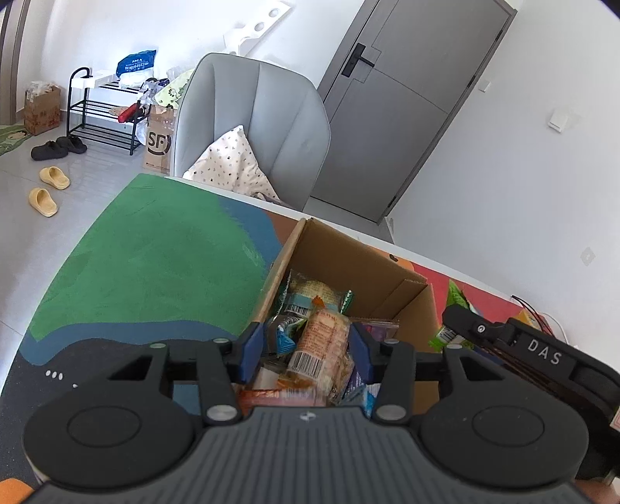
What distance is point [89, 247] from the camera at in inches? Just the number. 10.2
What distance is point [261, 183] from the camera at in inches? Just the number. 32.1
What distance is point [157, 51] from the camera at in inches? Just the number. 50.5
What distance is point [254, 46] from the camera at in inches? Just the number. 50.7
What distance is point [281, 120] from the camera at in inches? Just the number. 30.5
